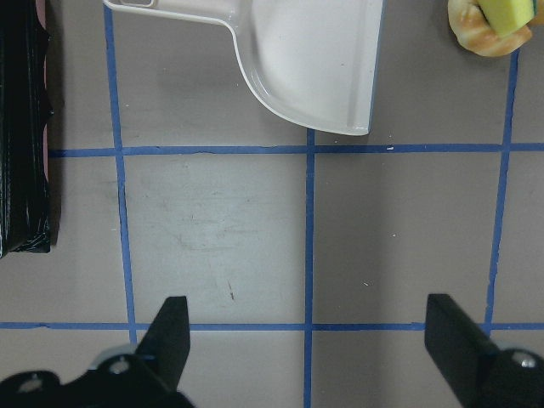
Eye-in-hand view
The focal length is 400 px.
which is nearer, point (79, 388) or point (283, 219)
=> Point (79, 388).
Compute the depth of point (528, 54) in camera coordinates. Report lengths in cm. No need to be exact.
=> 47 cm.
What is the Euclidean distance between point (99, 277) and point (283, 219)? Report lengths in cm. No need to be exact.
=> 26 cm.
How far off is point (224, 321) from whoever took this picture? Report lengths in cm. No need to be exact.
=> 53 cm.
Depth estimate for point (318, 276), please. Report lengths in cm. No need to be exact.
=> 52 cm.
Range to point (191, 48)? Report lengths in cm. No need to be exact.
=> 47 cm.
